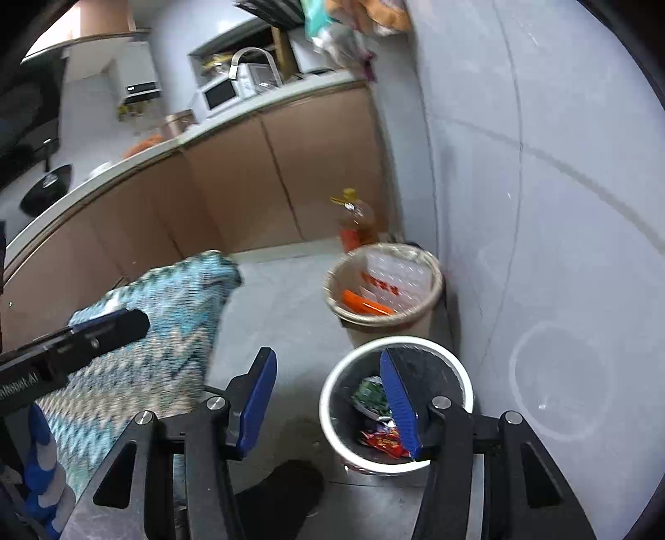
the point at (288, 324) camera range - 94.0 centimeters
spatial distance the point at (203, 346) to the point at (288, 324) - 65.5 centimeters
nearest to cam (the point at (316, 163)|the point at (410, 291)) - The point at (410, 291)
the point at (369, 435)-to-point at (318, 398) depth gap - 23.6 centimeters
